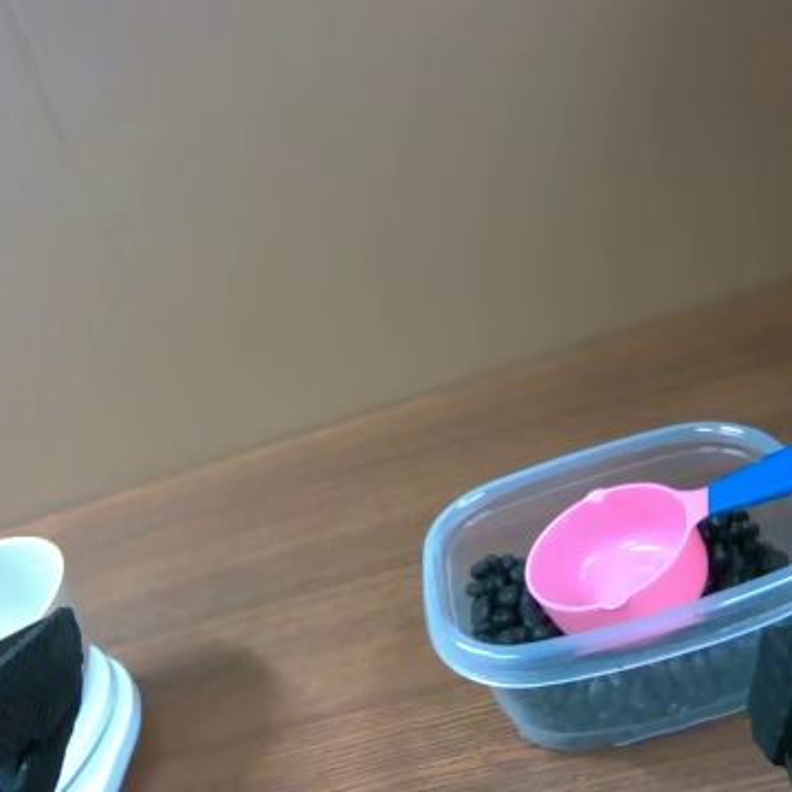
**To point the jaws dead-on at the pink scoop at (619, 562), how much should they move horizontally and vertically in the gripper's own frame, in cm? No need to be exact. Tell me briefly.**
You'd move 8 centimeters to the right and 12 centimeters down.

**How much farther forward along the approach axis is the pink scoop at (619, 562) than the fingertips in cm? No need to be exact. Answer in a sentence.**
To be level with the pink scoop at (619, 562), the gripper must still advance 18 centimeters.

